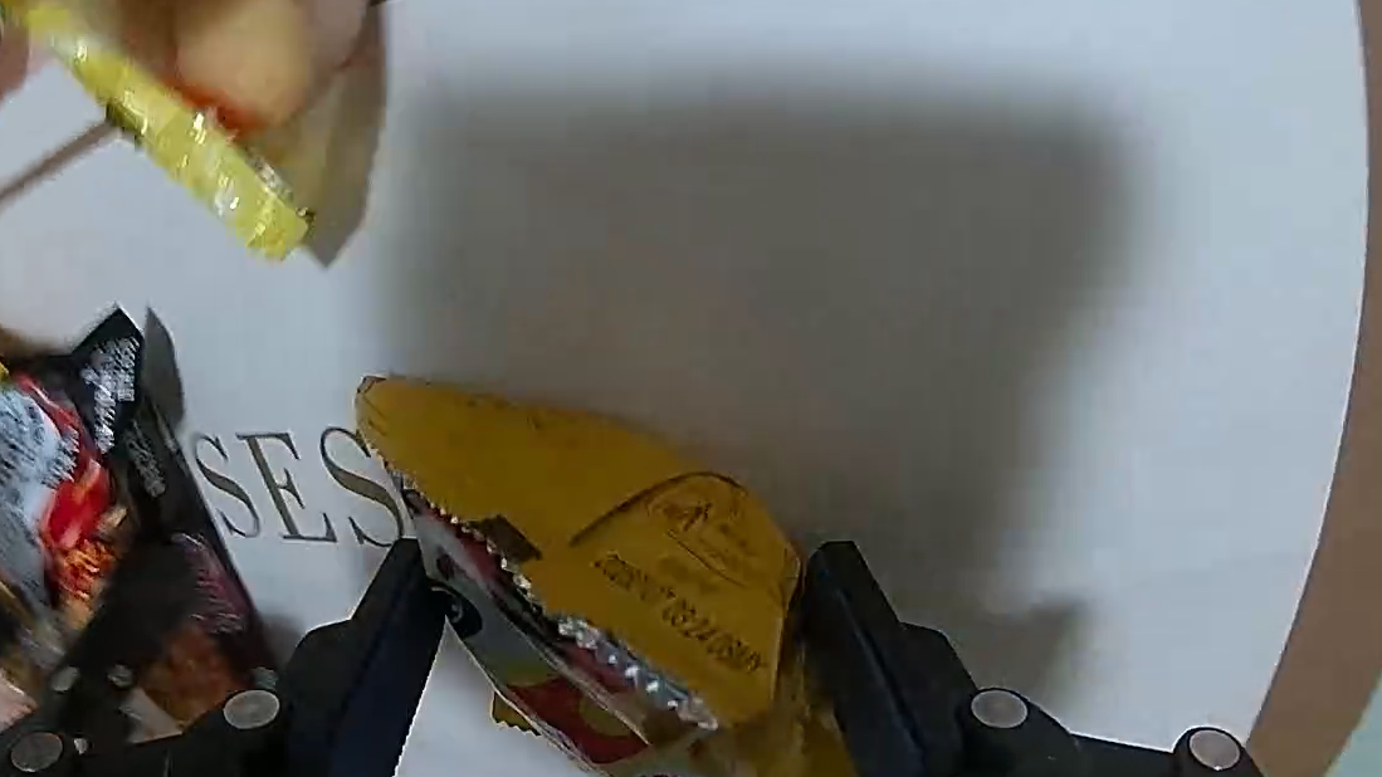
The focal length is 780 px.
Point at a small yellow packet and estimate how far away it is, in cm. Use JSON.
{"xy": [616, 584], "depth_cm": 8.9}
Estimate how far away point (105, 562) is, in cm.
14.6
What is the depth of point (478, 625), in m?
0.096
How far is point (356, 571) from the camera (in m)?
0.142
